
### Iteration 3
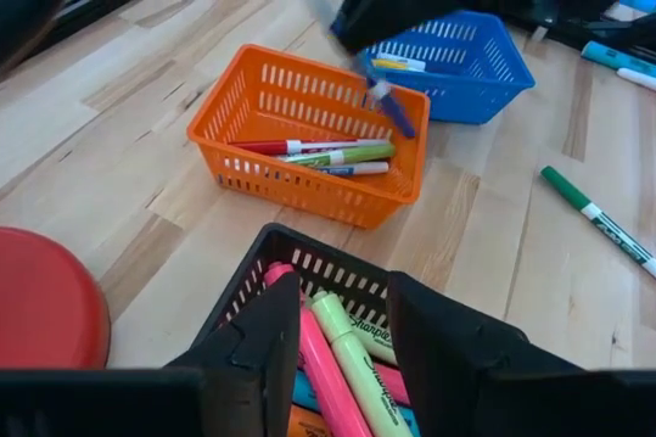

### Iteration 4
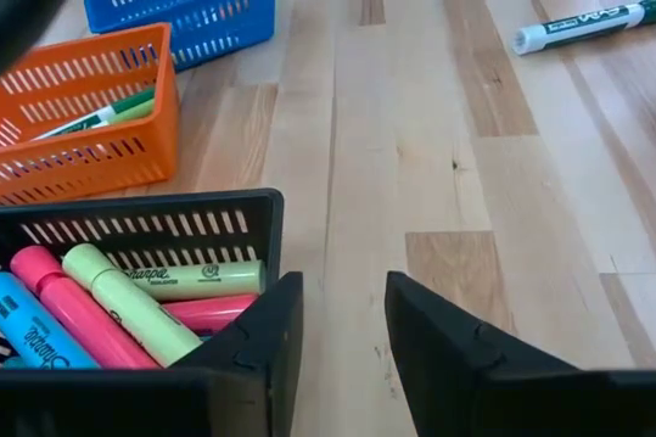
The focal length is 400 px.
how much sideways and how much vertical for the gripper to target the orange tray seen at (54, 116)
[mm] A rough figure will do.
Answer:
214 left and 29 up
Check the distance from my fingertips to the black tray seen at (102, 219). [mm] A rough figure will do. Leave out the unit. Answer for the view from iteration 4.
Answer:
131
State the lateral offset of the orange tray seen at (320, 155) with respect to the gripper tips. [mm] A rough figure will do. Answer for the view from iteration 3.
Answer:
3 left
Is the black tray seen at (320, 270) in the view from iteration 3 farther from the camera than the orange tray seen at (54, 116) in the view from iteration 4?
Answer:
Nope.
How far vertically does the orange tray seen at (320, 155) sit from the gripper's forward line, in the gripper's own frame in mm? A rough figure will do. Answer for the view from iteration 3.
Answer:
1 up
